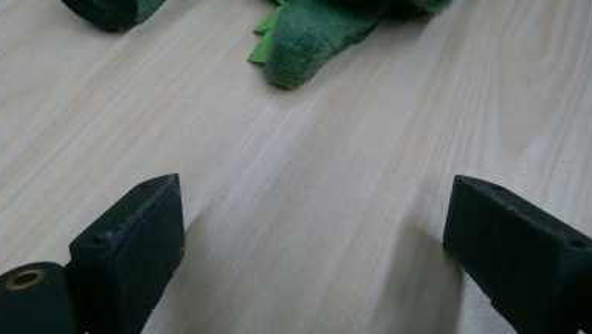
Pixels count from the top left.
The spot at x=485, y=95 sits 0.135m from the camera.
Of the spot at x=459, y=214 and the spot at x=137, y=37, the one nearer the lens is the spot at x=459, y=214.
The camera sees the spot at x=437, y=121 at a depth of 0.128m.
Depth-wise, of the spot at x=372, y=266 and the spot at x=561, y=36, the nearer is the spot at x=372, y=266.
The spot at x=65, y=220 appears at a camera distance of 0.104m.
